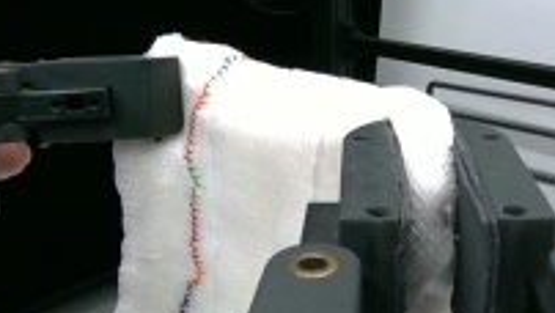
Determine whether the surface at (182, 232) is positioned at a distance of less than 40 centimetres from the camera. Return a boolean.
true
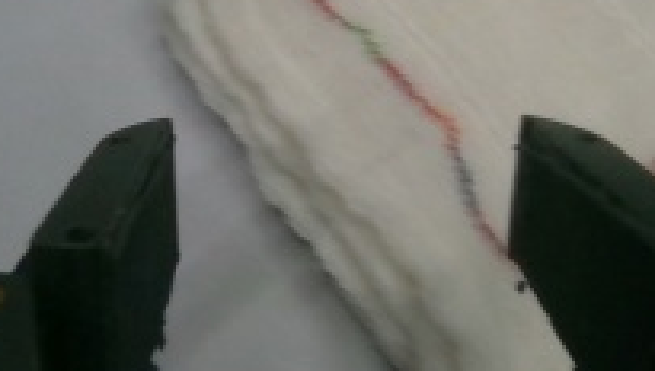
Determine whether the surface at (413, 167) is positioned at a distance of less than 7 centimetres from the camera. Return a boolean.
false
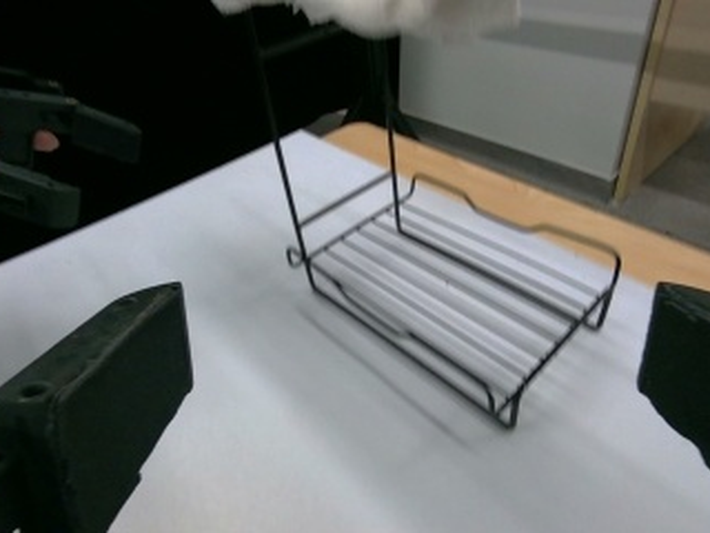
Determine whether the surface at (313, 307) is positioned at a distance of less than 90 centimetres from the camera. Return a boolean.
true
